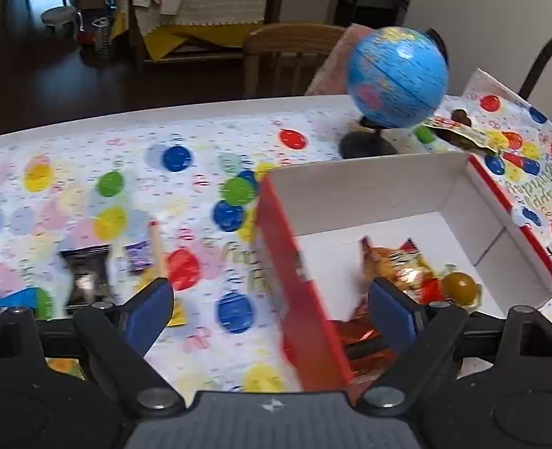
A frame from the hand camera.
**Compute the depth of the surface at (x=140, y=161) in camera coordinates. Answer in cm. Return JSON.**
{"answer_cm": 49.8}

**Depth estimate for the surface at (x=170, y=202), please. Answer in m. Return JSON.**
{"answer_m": 0.460}

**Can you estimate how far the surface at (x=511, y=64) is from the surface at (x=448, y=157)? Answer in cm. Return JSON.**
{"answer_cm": 64.2}

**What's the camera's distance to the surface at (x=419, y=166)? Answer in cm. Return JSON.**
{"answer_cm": 43.4}

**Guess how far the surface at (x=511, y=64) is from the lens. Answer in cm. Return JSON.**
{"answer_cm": 81.1}

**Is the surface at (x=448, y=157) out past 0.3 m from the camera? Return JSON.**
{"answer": true}

